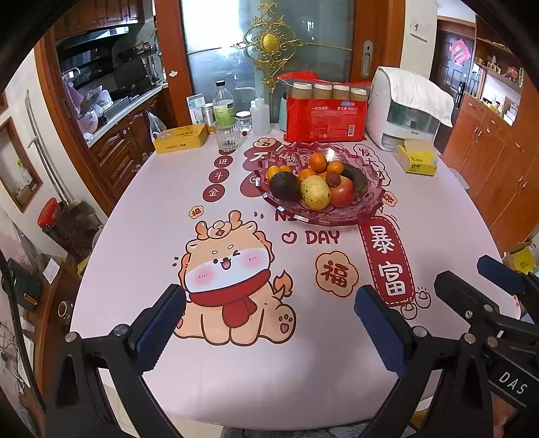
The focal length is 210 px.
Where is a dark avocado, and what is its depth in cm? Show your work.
Location: (283, 184)
Endpoints: (268, 186), (299, 186)
Apparent size = 299 - 268 = 31 px
Actual size: about 6.0 cm
Depth = focal length * actual size / apparent size = 210 * 6.0 / 31 = 40.6 cm
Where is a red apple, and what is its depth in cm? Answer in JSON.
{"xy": [343, 193], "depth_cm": 39.9}
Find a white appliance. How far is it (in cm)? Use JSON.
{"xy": [391, 122], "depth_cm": 51.3}
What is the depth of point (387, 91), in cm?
44.2
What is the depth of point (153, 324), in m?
0.074
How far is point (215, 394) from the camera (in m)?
0.227
